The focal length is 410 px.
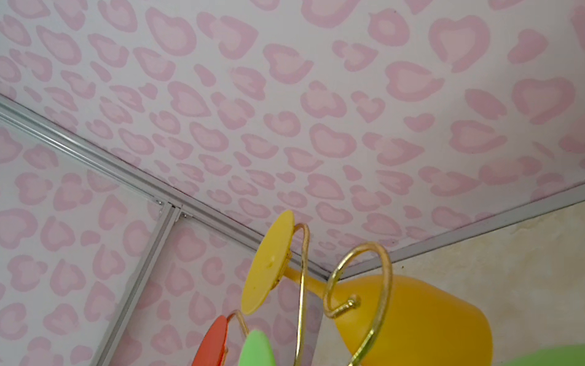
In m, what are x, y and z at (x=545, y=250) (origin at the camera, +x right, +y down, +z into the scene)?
(0.303, 0.076, 0.508)

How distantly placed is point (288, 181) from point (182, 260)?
0.317 m

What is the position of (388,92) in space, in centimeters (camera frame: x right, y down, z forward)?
(11.6, -10.2, 51.1)

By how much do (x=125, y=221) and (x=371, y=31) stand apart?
2.069 feet

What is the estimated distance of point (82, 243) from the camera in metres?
0.799

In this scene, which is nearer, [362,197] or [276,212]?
[362,197]

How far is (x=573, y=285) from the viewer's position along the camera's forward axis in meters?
0.459

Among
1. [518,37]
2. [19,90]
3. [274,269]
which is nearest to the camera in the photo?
[274,269]

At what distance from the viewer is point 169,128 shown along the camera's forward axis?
2.367 feet

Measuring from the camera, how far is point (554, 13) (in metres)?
0.382

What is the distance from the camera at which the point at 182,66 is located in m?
0.590

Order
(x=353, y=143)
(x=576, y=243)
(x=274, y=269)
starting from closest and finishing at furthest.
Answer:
(x=274, y=269) < (x=576, y=243) < (x=353, y=143)

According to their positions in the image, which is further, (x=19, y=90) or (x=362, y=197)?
(x=19, y=90)

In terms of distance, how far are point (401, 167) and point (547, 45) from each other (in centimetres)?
24.5

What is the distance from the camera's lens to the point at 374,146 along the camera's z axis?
1.952ft

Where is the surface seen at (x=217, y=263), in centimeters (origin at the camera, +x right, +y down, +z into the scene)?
(-17.0, 17.0, 91.4)

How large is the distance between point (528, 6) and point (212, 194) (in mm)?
636

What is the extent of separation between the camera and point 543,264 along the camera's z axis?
0.502m

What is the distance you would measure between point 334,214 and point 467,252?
243 millimetres

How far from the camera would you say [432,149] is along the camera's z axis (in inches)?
22.12

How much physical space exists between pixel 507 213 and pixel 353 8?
1.165 feet

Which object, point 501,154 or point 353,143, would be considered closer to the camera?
point 501,154

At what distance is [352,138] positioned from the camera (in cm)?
59.8
